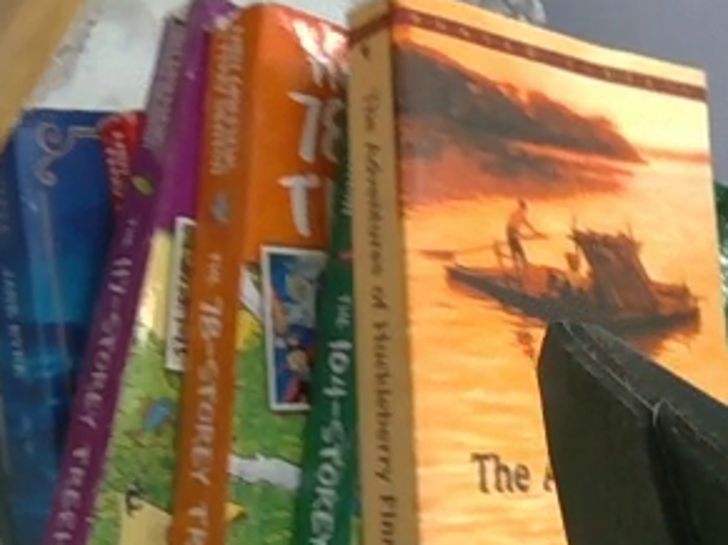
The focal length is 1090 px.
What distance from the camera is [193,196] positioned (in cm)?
27.2

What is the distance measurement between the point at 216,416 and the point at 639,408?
0.15 m

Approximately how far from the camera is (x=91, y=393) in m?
0.26

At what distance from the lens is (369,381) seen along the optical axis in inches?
9.12

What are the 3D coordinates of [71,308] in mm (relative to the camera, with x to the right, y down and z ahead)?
(-78, 9, 286)

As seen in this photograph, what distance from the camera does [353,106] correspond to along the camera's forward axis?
24.8cm

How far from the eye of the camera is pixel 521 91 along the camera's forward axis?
259 millimetres

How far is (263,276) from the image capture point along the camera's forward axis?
0.836 ft

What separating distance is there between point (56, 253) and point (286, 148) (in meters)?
0.07

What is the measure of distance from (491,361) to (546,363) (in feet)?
0.29

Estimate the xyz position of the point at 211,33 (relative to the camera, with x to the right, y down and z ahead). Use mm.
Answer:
(-41, -63, 282)

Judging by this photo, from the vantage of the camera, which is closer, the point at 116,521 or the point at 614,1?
the point at 116,521

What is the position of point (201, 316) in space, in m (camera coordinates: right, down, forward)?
(-0.039, 0.010, 0.259)

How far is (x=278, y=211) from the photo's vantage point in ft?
0.86

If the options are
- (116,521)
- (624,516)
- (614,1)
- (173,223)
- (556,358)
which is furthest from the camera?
(614,1)

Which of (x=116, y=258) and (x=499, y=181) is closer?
(x=499, y=181)

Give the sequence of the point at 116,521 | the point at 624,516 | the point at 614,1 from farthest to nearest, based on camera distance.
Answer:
the point at 614,1 → the point at 116,521 → the point at 624,516

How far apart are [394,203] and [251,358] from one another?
0.05 metres

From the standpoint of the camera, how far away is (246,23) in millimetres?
272

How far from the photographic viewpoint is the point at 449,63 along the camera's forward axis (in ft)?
0.81

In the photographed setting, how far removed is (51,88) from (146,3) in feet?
0.22

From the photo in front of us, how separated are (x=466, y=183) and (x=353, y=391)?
52mm
